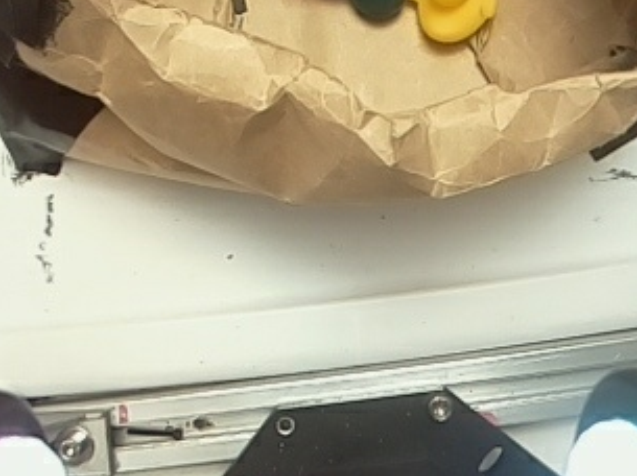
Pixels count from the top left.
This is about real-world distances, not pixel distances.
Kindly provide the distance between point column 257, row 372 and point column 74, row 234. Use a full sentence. Taking depth into account, point column 257, row 372 and point column 74, row 234 are 9.6 cm apart.
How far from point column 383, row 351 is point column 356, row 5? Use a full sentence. Point column 356, row 5 and point column 383, row 351 are 14.9 cm apart.
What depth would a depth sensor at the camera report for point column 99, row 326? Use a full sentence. The z-distance from the camera to point column 99, row 326 is 28.3 cm.
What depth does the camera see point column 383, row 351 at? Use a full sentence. The distance from the camera to point column 383, row 351 is 29.7 cm.
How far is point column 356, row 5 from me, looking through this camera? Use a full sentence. The range from the camera to point column 356, row 5 is 29.0 cm.
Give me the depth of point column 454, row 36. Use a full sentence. In this image, the depth of point column 454, row 36 is roughly 29.0 cm.
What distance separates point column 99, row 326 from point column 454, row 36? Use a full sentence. Measured in 3D, the distance from point column 99, row 326 to point column 454, row 36 is 19.2 cm.
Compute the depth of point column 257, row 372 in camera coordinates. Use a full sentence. The camera sees point column 257, row 372 at a depth of 29.1 cm.
